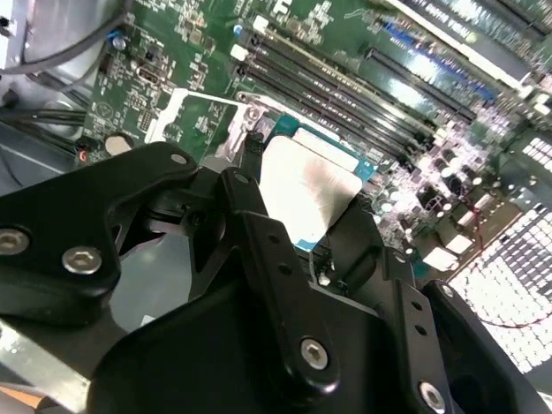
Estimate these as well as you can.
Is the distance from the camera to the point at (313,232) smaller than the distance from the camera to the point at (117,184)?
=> No.
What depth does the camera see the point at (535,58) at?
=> 23 cm.
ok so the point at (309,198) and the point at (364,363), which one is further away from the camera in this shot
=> The point at (309,198).
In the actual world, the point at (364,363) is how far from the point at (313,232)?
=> 9 cm.
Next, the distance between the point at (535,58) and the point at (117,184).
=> 27 cm.
